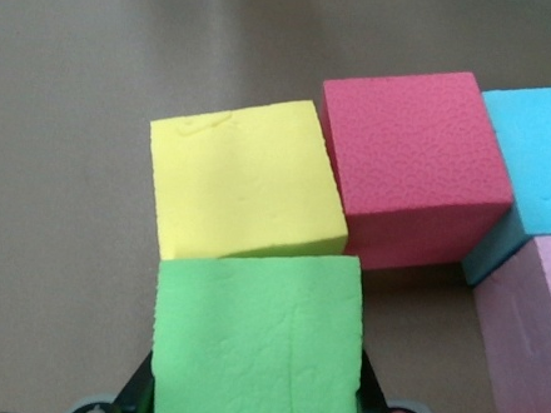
Depth comparison between the yellow block @ (244,180) and the green block @ (257,371): which is farther?
The yellow block
which is nearer, the surface at (287,40) or the surface at (308,379)
The surface at (308,379)
Estimate the camera's range to the surface at (520,204). Give it in centimetres.
16.5 centimetres
Quick one: the surface at (144,173) or the surface at (326,124), which is farther out from the camera?
The surface at (144,173)
